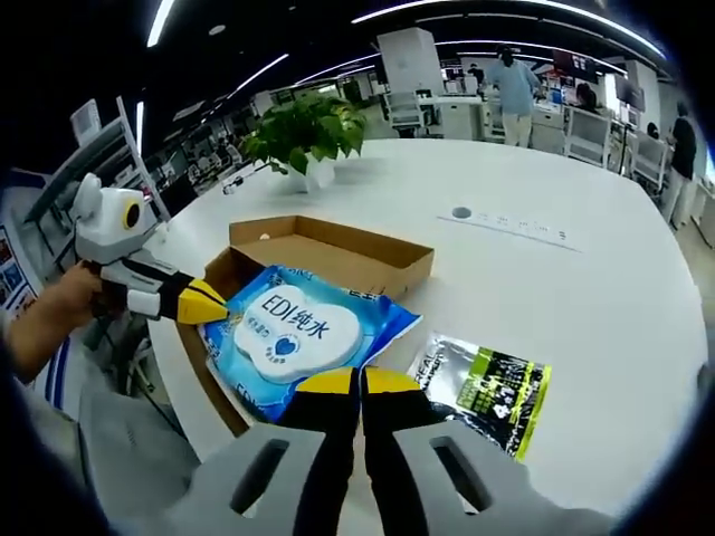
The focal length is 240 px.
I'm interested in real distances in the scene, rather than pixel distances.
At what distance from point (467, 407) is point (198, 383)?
1.232ft

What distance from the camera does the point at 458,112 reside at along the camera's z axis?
227.1 centimetres

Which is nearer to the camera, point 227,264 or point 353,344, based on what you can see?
point 353,344

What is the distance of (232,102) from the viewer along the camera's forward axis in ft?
15.048

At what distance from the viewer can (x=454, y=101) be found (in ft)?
7.259

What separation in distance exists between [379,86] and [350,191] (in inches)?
224.58

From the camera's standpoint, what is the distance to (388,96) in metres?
2.642

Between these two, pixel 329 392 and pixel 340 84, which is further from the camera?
pixel 340 84

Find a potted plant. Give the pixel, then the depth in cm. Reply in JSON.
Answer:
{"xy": [307, 128], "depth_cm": 53.9}

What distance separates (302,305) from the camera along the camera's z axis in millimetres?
173

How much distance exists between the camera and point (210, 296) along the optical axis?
7.38 inches

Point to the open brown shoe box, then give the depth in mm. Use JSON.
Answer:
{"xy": [346, 251], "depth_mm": 392}

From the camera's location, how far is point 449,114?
7.744 ft

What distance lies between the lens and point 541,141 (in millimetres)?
1734

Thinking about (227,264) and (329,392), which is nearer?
(329,392)

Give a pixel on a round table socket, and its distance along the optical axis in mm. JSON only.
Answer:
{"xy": [461, 212], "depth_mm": 431}

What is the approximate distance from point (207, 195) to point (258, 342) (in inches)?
59.61

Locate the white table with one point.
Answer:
(581, 302)

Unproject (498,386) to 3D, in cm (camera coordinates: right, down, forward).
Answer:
(14.7, 12.9, 19.1)

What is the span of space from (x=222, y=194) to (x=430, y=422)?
1.352m

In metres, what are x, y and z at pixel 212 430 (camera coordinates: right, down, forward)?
(-0.197, 0.224, 0.211)
